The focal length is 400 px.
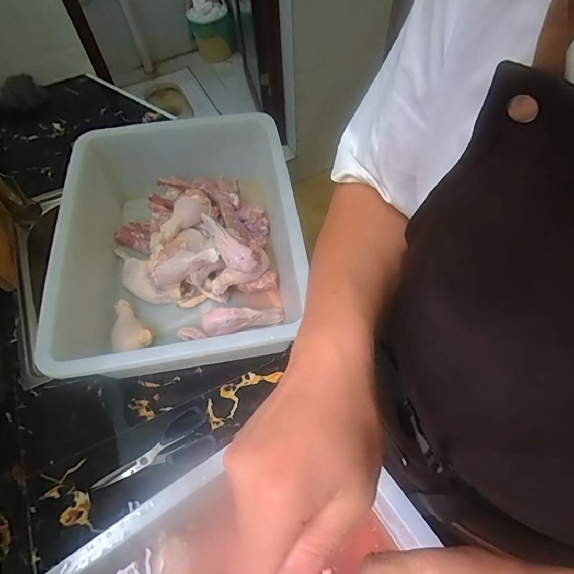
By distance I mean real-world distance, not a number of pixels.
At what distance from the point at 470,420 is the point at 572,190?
0.165 metres

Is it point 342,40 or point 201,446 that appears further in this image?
point 342,40

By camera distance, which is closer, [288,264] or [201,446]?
[201,446]

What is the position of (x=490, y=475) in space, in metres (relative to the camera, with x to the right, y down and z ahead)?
(0.145, 0.134, 0.284)

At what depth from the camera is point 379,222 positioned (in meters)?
0.320

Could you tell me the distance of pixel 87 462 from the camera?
0.591m

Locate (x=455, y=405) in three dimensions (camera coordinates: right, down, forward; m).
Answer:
(0.120, 0.085, 0.284)

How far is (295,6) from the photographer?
40.10 inches

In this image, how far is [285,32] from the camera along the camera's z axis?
3.666 ft

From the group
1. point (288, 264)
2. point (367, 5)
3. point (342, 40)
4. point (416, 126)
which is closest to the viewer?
point (416, 126)

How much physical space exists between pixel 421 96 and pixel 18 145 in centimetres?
105.3

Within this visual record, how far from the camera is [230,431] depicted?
0.603 m

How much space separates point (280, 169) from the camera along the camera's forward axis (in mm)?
644

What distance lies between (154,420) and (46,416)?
0.572 feet

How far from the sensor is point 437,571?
202 millimetres

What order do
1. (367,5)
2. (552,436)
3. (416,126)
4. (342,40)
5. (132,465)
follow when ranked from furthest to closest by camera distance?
(342,40), (367,5), (132,465), (416,126), (552,436)

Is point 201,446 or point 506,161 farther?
point 201,446

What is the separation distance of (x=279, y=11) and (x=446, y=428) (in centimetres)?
115.3

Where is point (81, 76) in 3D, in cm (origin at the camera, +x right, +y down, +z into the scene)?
(-56.3, -57.9, 109.3)

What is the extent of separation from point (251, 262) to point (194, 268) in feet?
0.336

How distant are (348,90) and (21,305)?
1226 mm

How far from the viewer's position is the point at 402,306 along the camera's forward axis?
29.5 cm

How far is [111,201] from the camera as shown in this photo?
77.5 cm
